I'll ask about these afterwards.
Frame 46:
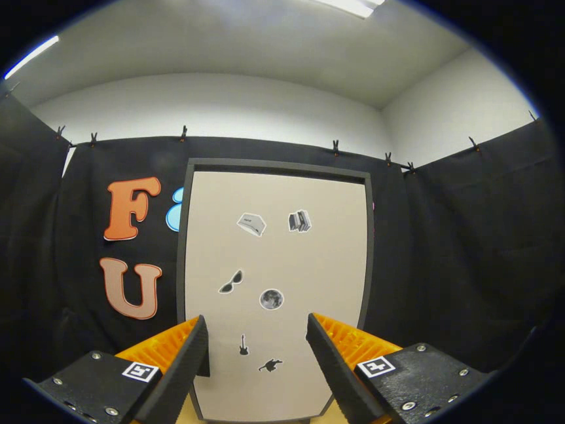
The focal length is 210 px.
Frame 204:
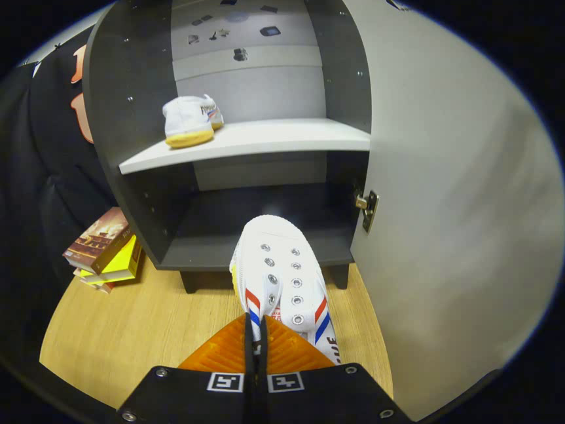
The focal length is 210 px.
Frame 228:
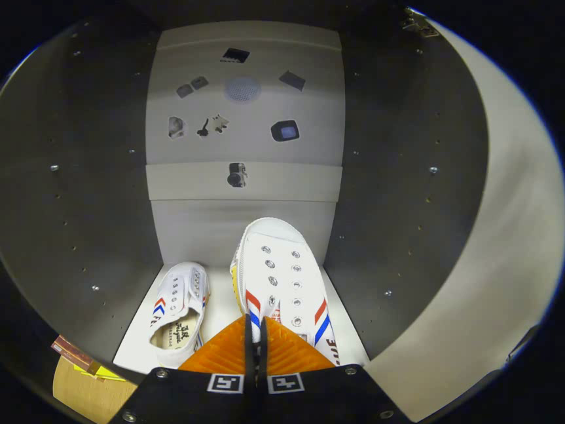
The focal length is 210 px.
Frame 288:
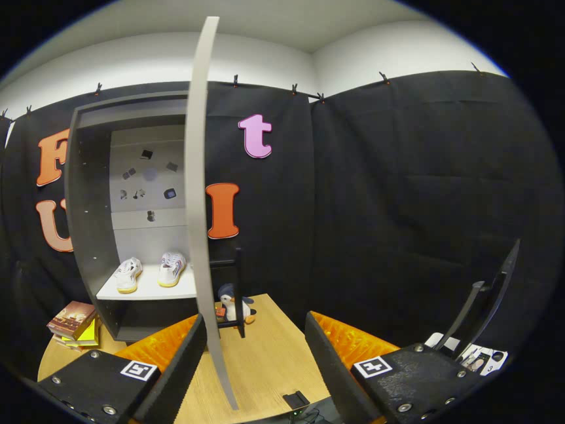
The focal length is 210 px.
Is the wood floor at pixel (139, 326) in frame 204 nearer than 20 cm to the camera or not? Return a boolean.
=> false
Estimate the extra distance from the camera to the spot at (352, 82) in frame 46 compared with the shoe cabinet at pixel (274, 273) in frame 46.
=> roughly 123.1 cm
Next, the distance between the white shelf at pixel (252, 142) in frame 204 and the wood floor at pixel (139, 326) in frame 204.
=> roughly 43.8 cm
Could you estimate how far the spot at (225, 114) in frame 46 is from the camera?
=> roughly 130.5 cm
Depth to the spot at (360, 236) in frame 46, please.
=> roughly 39.3 cm
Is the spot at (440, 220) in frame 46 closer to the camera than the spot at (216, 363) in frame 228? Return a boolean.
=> false
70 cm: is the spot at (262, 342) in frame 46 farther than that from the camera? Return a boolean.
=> false
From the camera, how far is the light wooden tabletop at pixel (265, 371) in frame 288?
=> roughly 50.4 cm
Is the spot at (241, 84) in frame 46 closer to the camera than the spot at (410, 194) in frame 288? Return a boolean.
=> false
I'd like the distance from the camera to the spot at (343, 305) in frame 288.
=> roughly 107.2 cm
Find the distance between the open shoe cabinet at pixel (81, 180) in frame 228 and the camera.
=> roughly 15.1 cm
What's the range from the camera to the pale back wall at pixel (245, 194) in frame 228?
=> roughly 35.3 cm
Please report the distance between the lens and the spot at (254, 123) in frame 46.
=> roughly 135.0 cm
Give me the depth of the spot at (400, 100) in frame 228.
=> roughly 18.2 cm
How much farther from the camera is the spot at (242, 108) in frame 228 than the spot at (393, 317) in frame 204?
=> 11.7 cm
